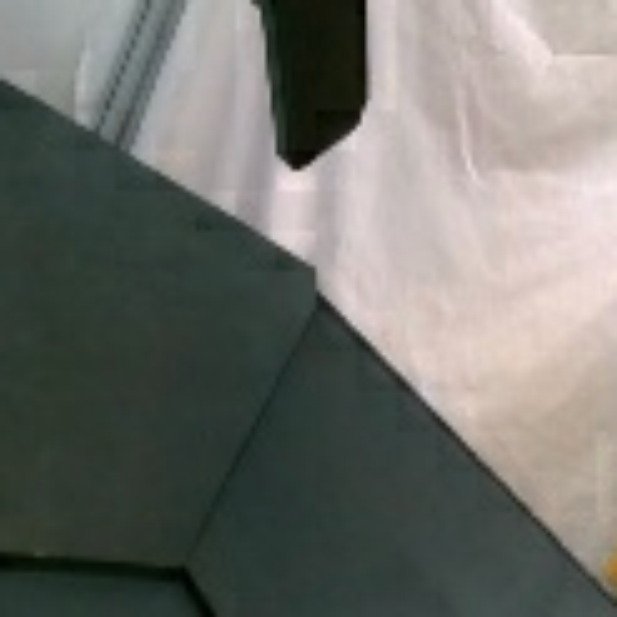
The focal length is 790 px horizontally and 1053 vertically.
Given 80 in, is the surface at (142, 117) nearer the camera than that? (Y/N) Y
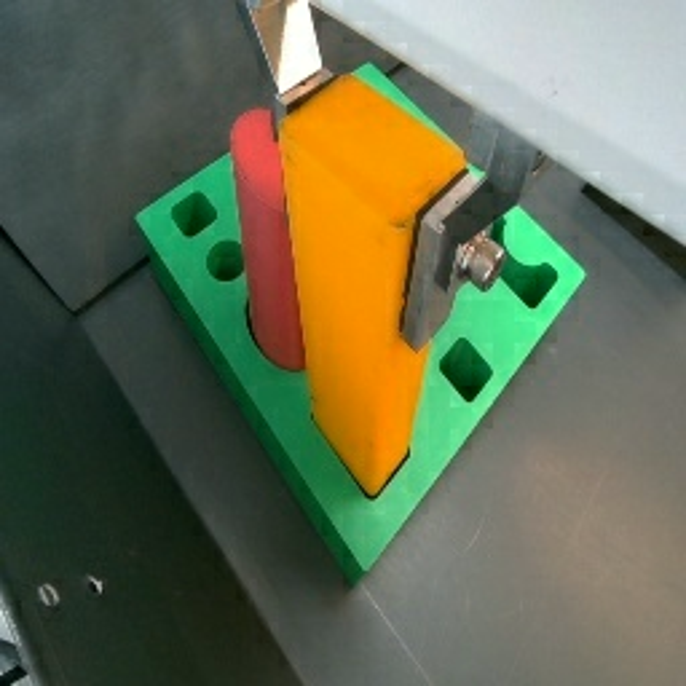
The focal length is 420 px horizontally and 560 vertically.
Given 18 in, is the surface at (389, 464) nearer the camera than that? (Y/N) Y
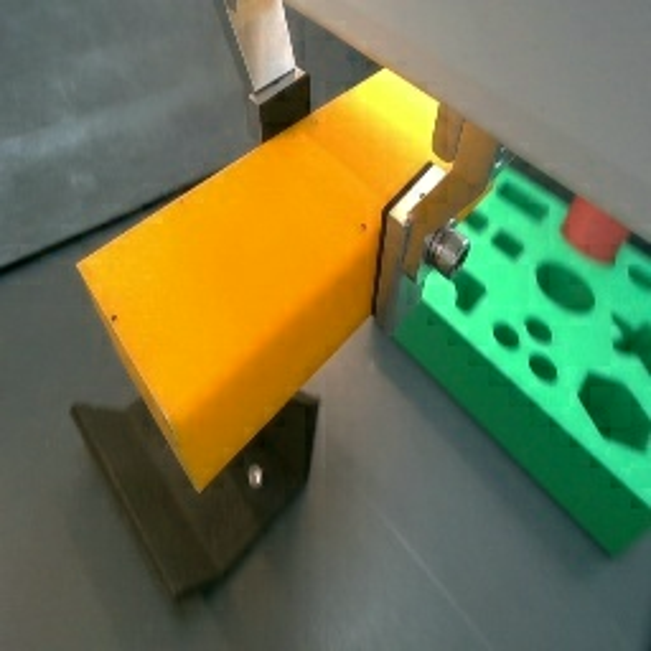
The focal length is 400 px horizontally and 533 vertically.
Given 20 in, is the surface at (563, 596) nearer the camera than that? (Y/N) Y
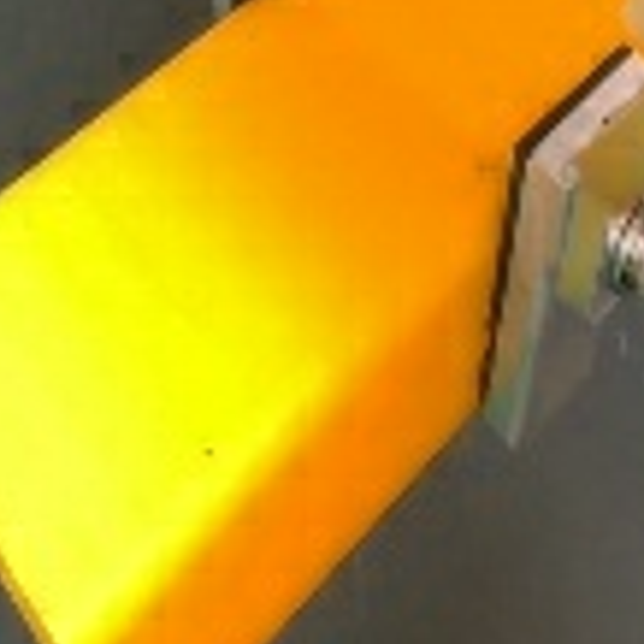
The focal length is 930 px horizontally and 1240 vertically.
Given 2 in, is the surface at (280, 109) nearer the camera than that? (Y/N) N
